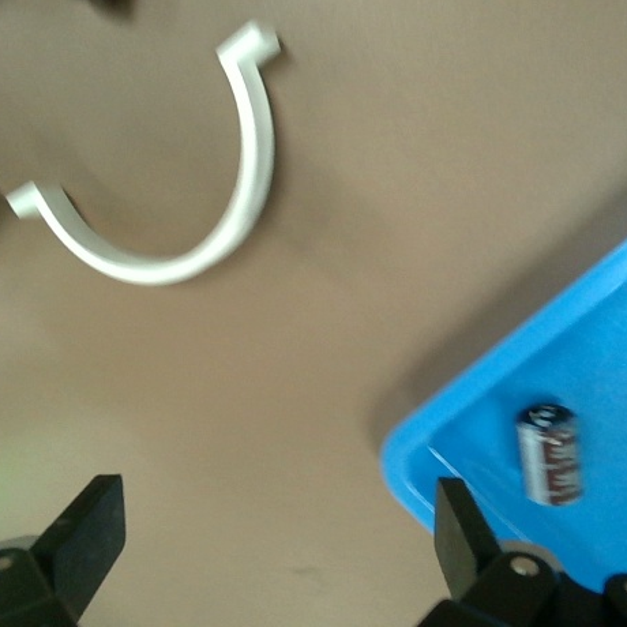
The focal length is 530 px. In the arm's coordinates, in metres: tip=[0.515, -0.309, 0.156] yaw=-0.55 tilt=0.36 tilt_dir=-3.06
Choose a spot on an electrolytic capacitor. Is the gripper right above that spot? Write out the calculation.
Electrolytic capacitor: pixel (545, 425)
Where the gripper would land: (373, 333)
Error right in the image ≈ 0.095 m
Error up in the image ≈ -0.034 m
Image right, in the arm's axes = (cos(yaw), sin(yaw)) = (cos(-0.55), sin(-0.55)) = (0.853, -0.523)
Image up, in the arm's axes = (-sin(yaw), cos(yaw)) = (0.523, 0.853)
Move = error right · image right + error up · image up = 0.095 · (0.853, -0.523) + (-0.034) · (0.523, 0.853) = (0.063, -0.079) m
New position = tip + move = (0.515, -0.309) + (0.063, -0.079) = (0.578, -0.388) m
Length of the move = √(0.063² + (-0.079)²) = 0.101 m
Lined up (within 0.02 m)? 0.101 ≥ 0.02, so no
